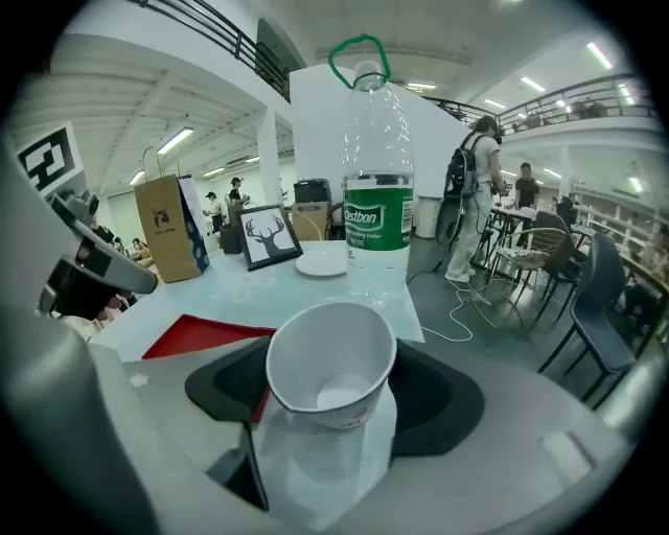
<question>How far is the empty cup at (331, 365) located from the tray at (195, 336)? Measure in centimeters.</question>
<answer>21 cm.</answer>
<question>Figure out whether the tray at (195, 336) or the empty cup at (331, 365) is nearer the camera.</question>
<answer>The empty cup.</answer>
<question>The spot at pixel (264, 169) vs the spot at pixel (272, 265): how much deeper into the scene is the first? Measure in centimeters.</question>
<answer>179 cm.</answer>
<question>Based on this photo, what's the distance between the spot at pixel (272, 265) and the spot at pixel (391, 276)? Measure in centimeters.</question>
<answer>30 cm.</answer>
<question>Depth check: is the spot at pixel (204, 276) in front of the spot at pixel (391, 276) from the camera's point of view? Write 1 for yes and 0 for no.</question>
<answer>0</answer>
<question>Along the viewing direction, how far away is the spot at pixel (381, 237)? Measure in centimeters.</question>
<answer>17 cm.</answer>
